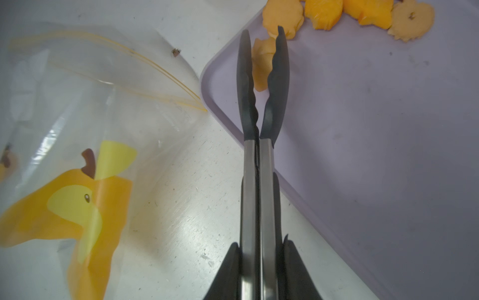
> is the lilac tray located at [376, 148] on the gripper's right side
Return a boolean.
true
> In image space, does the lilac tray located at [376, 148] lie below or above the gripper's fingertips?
above
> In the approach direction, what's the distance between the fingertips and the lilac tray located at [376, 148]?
approx. 86mm
